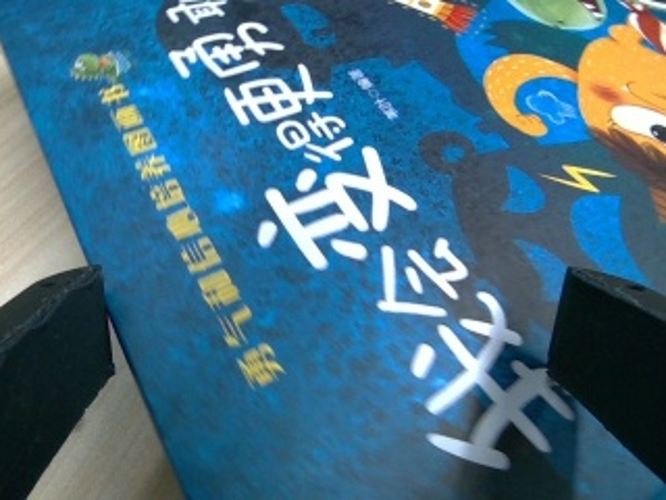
[request] the depth at the spot at (440,84)?
1: 63.8 centimeters
2: 15.6 centimeters
3: 129.0 centimeters
4: 31.6 centimeters
[reply] 2
[request] When you look at this picture and think about how far things are from the camera, which would you say is nearer, the spot at (354,428) or the spot at (225,180)?
1: the spot at (354,428)
2: the spot at (225,180)
[reply] 1
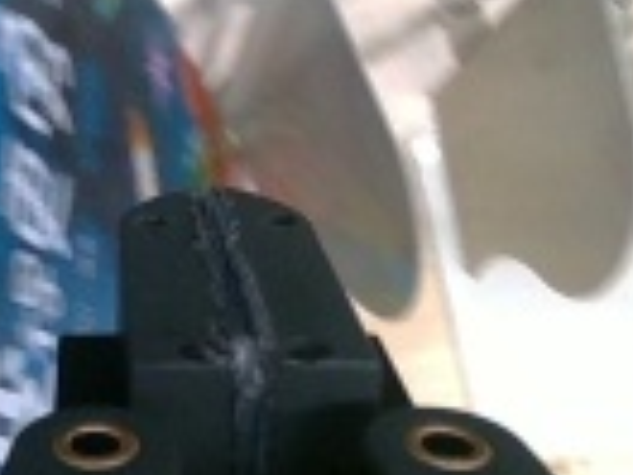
[request] the depth at the spot at (582,338)?
1: 43.9 centimeters
2: 69.5 centimeters
[reply] 1
[request] When you look at this picture and think about how far things are from the camera, which would you say is nearer, the spot at (275,458) or the spot at (362,223)?
1: the spot at (275,458)
2: the spot at (362,223)
[reply] 1
